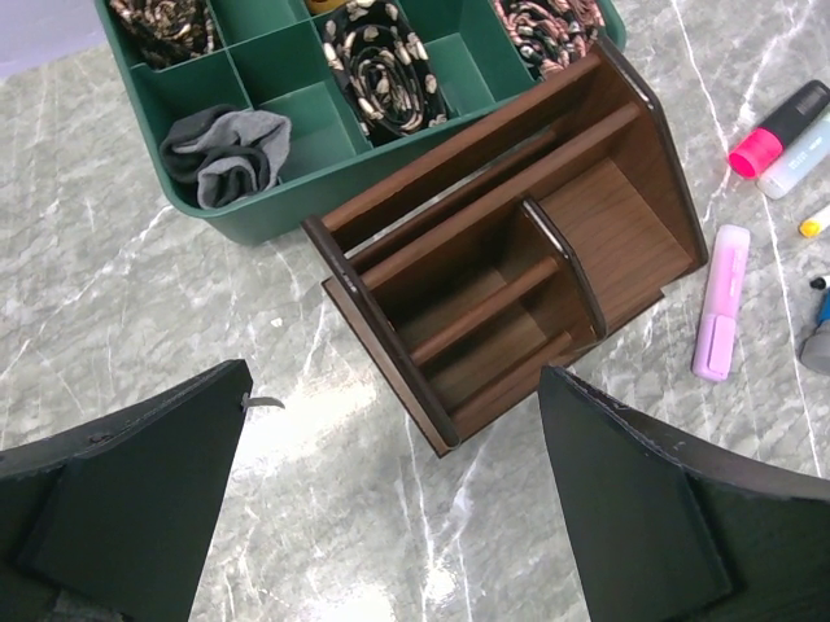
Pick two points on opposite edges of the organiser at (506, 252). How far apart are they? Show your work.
Physical size: about 13.9 cm
Edges: (452, 138), (593, 345)
Size in pixels = sqrt((593 - 452)^2 + (345 - 138)^2) = 250 px
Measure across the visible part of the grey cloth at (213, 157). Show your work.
Physical size: about 7.5 cm
Edges: (170, 174), (289, 129)
Size in pixels = sqrt((289 - 170)^2 + (174 - 129)^2) = 127 px
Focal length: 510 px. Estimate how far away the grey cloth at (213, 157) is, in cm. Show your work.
Depth = focal length * physical size / size in pixels = 510 * 7.5 / 127 = 30.1 cm
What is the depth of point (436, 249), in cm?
24.5
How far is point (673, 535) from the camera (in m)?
0.07
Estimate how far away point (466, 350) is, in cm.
35.2
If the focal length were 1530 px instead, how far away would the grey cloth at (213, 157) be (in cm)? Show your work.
Depth = focal length * physical size / size in pixels = 1530 * 7.5 / 127 = 90.4 cm
